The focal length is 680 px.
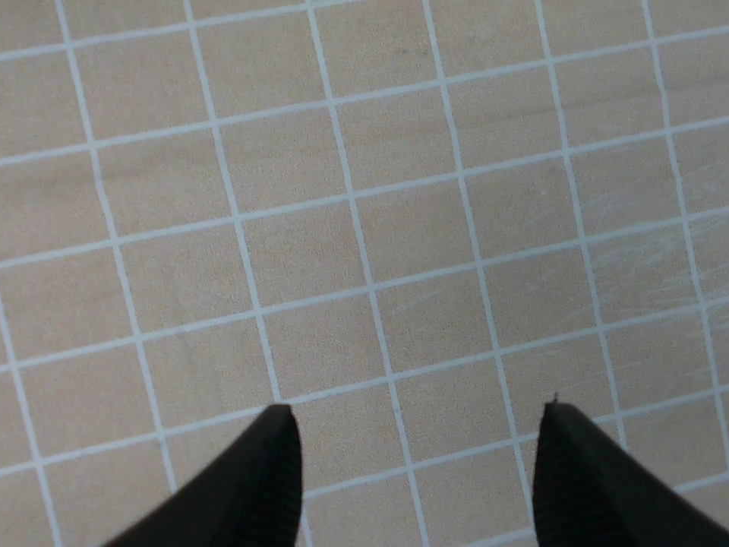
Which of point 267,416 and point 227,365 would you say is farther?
point 227,365

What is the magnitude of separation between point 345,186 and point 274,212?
31 mm

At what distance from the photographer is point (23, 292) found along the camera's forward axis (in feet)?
0.92

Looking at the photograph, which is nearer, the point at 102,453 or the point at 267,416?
the point at 267,416

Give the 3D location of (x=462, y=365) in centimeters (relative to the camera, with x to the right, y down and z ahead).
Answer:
(4.3, 4.0, 29.4)

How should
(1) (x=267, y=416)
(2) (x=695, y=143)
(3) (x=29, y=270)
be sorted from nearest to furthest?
(1) (x=267, y=416) → (3) (x=29, y=270) → (2) (x=695, y=143)

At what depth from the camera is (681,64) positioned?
0.30 meters

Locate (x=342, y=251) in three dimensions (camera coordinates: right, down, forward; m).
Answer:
(-0.009, -0.009, 0.289)

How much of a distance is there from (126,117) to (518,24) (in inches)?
6.56

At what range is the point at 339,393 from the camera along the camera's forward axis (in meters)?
0.29

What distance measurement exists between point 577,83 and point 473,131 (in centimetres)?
5.1

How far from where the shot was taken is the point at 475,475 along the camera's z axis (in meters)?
0.29

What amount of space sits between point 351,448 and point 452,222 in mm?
106

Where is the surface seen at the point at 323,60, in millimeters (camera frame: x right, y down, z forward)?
(-17, -88, 287)

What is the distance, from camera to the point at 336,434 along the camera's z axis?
0.953ft

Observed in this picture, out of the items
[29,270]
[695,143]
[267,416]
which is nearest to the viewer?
[267,416]

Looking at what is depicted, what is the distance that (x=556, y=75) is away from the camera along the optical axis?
0.966ft

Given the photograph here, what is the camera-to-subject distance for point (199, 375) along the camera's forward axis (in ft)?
0.94

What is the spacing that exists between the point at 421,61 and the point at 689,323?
167 mm

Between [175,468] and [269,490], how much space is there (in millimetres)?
208

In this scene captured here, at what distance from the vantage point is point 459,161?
292mm

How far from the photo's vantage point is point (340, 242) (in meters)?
0.29
